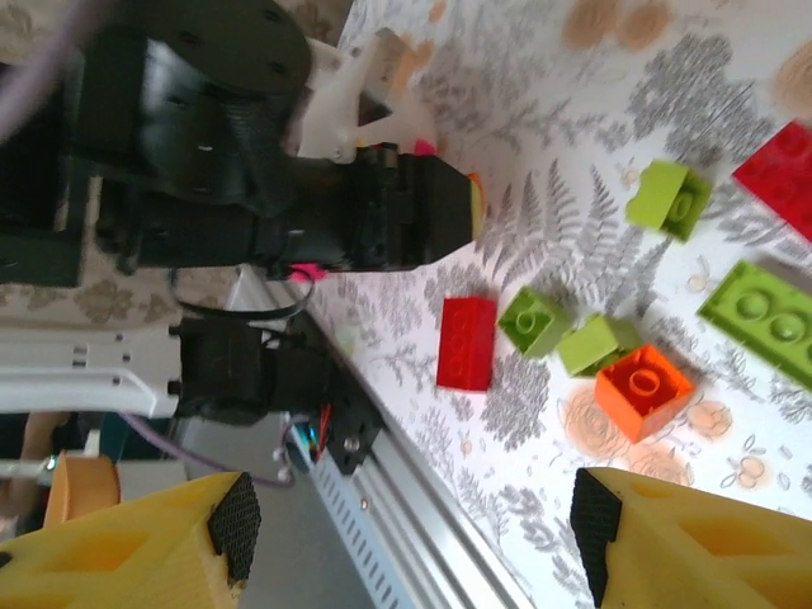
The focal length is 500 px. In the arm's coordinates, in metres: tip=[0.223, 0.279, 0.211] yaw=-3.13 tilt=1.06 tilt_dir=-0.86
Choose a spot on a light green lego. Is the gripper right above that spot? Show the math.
Light green lego: at (669, 202)
Where the gripper would land: (753, 462)
Gap right in the image ≈ -0.003 m
Gap up in the image ≈ 0.116 m
Image right, in the arm's axes = (cos(yaw), sin(yaw)) = (cos(-3.13), sin(-3.13)) = (-1.000, -0.012)
Image up, in the arm's axes = (-sin(yaw), cos(yaw)) = (0.012, -1.000)
Move = gap right × image right + gap up × image up = -0.003 × (-1.000, -0.012) + 0.116 × (0.012, -1.000) = (0.004, -0.116) m
Goal = tip + move = (0.223, 0.279) + (0.004, -0.116) = (0.227, 0.163) m
Distance to move = √(0.004² + (-0.116)²) = 0.116 m
Lined up (within 0.02 m)? 0.116 ≥ 0.02, so no
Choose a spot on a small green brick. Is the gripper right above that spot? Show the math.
Small green brick: at (604, 339)
Where the gripper would land: (753, 462)
Gap right in the image ≈ -0.044 m
Gap up in the image ≈ 0.059 m
Image right, in the arm's axes = (cos(yaw), sin(yaw)) = (cos(-3.13), sin(-3.13)) = (-1.000, -0.012)
Image up, in the arm's axes = (-sin(yaw), cos(yaw)) = (0.012, -1.000)
Move = gap right × image right + gap up × image up = -0.044 × (-1.000, -0.012) + 0.059 × (0.012, -1.000) = (0.045, -0.058) m
Goal = tip + move = (0.223, 0.279) + (0.045, -0.058) = (0.268, 0.221) m
Distance to move = √(0.045² + (-0.058)²) = 0.073 m
Lined up (within 0.02 m)? 0.073 ≥ 0.02, so no
